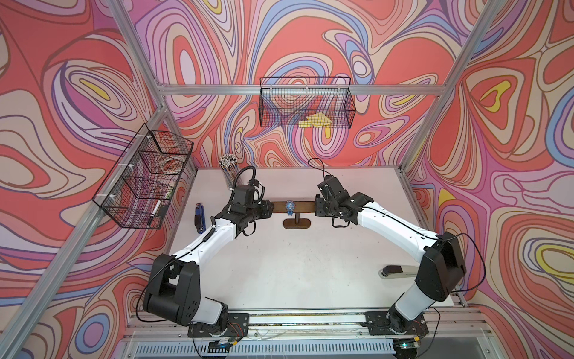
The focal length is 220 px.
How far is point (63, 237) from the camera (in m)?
0.55
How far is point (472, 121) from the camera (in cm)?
79.4
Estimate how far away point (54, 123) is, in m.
0.52
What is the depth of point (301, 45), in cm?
81.6
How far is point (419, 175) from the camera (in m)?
1.12
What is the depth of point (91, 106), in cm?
62.6
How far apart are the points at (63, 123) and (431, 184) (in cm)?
132.2
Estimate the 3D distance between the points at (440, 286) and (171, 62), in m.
1.09
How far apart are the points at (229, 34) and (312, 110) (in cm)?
44.0
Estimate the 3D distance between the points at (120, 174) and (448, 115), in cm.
125.3
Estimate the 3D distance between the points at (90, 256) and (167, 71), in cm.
70.4
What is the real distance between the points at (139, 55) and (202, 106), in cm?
27.0
